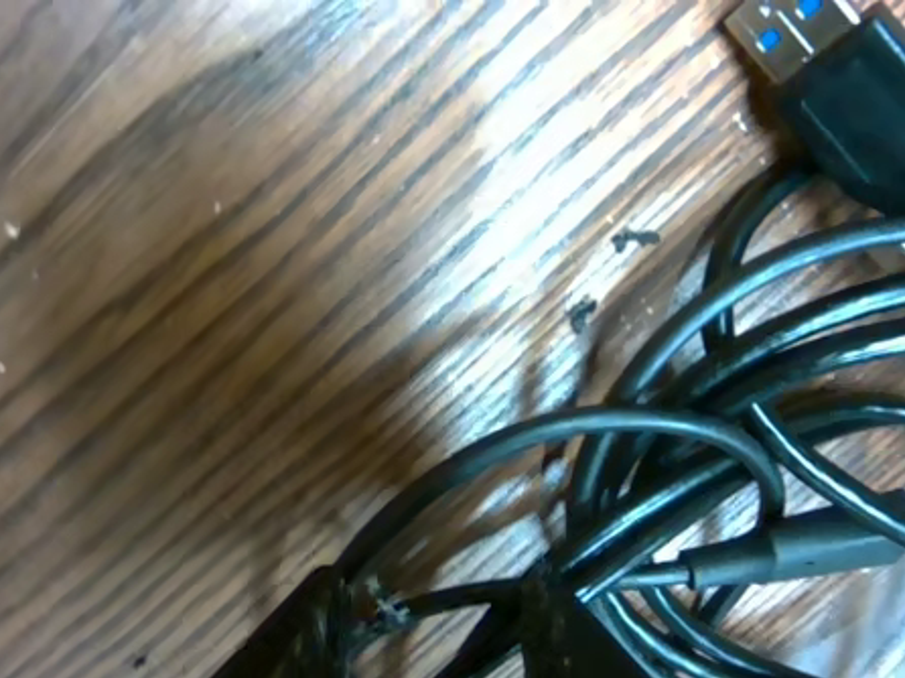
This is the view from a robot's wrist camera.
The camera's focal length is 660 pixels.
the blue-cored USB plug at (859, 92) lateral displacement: 59 millimetres to the right.
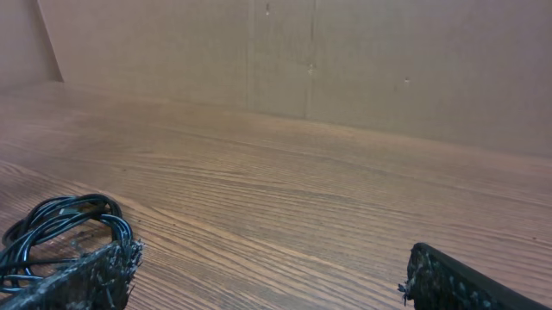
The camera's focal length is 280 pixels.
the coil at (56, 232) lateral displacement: 231 millimetres to the left.
